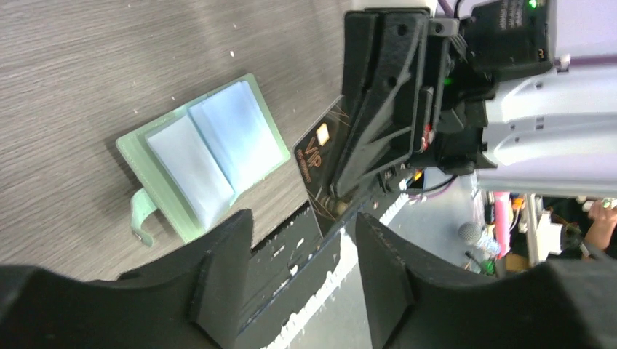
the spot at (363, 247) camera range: 12.4 cm.
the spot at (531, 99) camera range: 29.0 cm.
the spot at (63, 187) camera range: 22.8 cm.
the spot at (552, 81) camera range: 27.7 cm.
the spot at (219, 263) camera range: 9.2 cm.
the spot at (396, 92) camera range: 20.4 cm.
